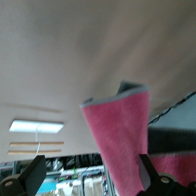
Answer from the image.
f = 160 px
Question: how much to move the arm left or right and up or down so it lines up with the cloth at column 120, row 135
I need it in cm. Format: JSON Positive means right and down.
Answer: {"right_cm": 3.0, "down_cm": -2.0}

Question: Along the approach axis only, how far from the fingertips to the cloth at column 120, row 135? I need it in cm. Format: JSON
Answer: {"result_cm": 0.6}

